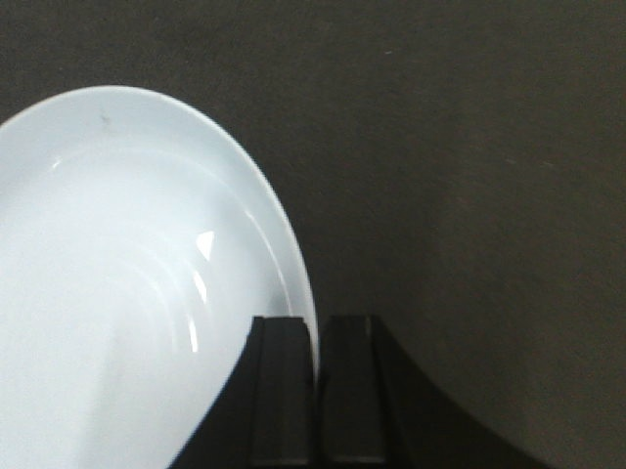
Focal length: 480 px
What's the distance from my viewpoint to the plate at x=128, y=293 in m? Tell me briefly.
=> Around 0.169 m.
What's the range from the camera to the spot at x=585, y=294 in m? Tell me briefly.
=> Roughly 0.254 m.
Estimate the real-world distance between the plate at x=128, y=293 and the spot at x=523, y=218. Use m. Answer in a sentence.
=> It comes to 0.207 m.
